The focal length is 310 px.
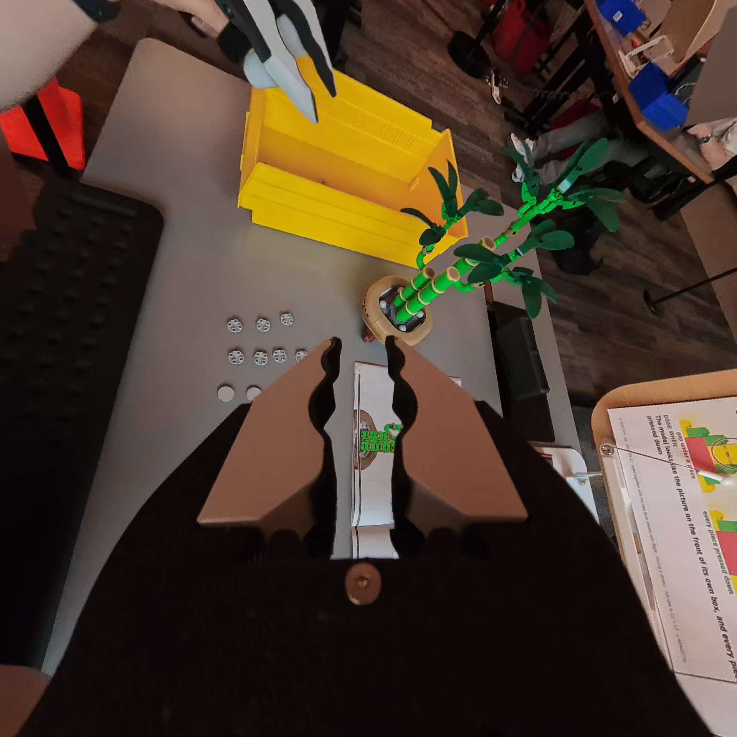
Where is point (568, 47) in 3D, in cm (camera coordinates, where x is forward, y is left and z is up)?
(350.6, -227.0, 364.1)

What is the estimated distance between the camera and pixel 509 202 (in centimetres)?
212.1

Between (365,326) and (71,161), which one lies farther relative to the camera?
(71,161)

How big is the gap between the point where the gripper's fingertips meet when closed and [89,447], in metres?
0.266

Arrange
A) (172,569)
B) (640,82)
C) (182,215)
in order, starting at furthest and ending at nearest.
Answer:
(640,82) > (182,215) > (172,569)

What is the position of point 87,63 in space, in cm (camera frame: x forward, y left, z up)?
(113.0, 102.6, 111.3)

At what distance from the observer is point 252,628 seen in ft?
0.149

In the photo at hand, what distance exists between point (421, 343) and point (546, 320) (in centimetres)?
33.0

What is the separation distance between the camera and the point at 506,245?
0.650 metres

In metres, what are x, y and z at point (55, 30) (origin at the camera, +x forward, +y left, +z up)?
(0.284, 0.287, 0.310)

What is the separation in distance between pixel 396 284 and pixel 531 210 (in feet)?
0.574

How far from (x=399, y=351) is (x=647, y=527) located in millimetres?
382

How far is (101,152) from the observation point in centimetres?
35.1

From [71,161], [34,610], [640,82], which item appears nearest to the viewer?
[34,610]

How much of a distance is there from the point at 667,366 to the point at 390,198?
2943 millimetres

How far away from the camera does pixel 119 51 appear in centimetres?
120.0

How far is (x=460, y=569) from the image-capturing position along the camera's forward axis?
5.2cm

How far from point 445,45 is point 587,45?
3.508 ft

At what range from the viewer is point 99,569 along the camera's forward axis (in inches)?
9.81

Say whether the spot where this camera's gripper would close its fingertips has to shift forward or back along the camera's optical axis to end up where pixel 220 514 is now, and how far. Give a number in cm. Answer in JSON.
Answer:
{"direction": "back", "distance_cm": 8.9}

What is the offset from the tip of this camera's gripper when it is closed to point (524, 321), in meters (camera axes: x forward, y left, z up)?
(0.343, -0.252, 0.062)

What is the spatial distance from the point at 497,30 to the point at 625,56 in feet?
5.701

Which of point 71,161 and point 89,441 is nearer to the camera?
point 89,441

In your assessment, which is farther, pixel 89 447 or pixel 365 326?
pixel 365 326

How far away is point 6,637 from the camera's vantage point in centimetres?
20.8

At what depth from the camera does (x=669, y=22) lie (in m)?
1.591

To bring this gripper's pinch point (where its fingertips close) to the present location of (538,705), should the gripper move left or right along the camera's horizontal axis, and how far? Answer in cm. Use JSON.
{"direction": "right", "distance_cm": 2.3}
